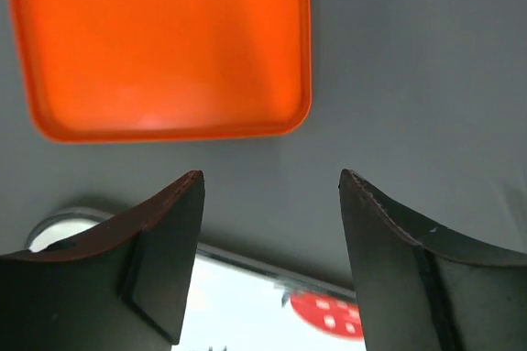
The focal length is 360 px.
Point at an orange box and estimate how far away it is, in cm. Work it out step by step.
Position in the image: (163, 23)
Edges: (16, 28), (309, 22)
Apparent size = sqrt((309 - 16)**2 + (28 - 22)**2) = 293 px
Physical size ~ 18.6 cm
Distance from the camera = focal length * physical size / apparent size = 360 * 18.6 / 293 = 22.9 cm
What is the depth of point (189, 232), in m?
0.12
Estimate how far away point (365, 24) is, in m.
0.21
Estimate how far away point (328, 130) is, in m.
0.22
